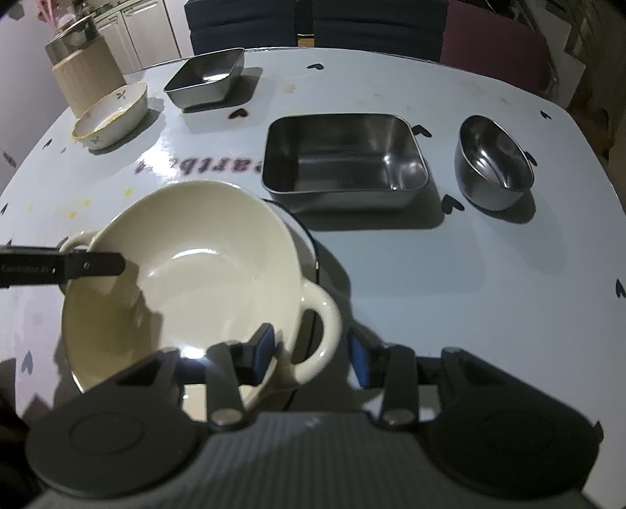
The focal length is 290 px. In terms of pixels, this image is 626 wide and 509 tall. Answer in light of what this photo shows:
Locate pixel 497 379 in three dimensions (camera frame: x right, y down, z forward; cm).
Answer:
(5.2, 3.2, 6.6)

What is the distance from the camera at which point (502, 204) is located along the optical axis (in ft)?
0.765

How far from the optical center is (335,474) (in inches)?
1.62

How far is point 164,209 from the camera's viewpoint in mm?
196

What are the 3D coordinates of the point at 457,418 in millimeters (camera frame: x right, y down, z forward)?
(32, 34, 52)

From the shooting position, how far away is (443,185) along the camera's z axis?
27.1 centimetres

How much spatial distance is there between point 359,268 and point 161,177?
0.812ft

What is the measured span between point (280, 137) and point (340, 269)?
14.4cm

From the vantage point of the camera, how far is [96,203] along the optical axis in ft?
0.949

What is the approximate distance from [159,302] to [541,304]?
1.082 ft

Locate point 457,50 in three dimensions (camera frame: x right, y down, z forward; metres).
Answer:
(0.814, -1.221, 1.147)

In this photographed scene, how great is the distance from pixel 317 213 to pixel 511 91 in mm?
488

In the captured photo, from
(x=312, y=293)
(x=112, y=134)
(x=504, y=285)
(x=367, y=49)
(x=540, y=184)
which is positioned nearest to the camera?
(x=312, y=293)

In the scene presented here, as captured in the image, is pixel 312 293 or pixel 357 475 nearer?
pixel 357 475

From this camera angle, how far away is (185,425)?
5.0 cm

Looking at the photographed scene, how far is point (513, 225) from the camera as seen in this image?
0.247m

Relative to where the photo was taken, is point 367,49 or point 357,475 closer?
point 357,475

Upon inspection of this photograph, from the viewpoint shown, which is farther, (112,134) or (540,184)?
(112,134)

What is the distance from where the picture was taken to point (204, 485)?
0.118 feet

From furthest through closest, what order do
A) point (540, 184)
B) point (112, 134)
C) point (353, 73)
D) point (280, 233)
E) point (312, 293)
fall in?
point (353, 73)
point (112, 134)
point (540, 184)
point (280, 233)
point (312, 293)

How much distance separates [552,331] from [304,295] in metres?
0.234

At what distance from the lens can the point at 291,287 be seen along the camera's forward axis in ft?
0.521

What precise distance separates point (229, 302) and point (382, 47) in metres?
0.866
